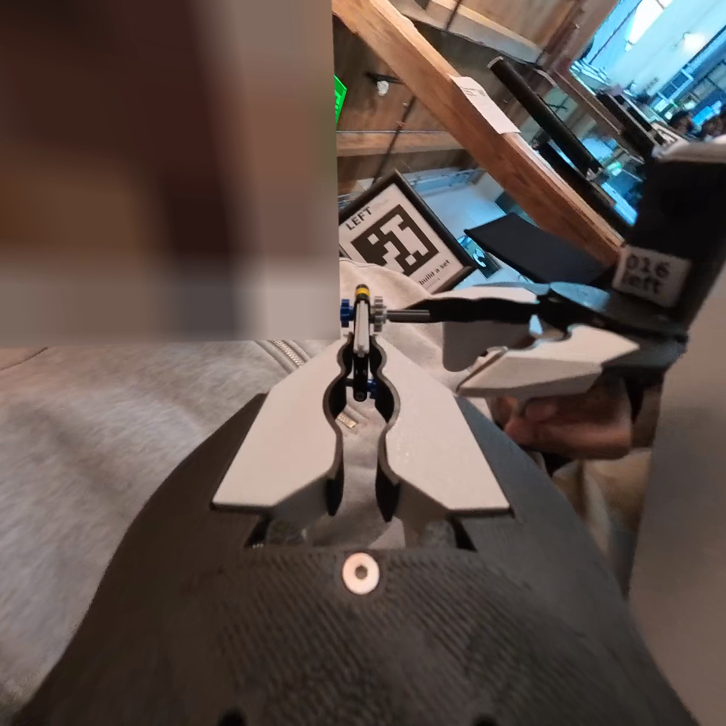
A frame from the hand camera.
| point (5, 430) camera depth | 15.6 cm |
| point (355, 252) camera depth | 72.2 cm |
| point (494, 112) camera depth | 165.8 cm |
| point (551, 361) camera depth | 13.2 cm |
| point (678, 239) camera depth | 16.5 cm |
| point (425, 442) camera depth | 7.8 cm |
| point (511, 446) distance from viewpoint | 7.8 cm |
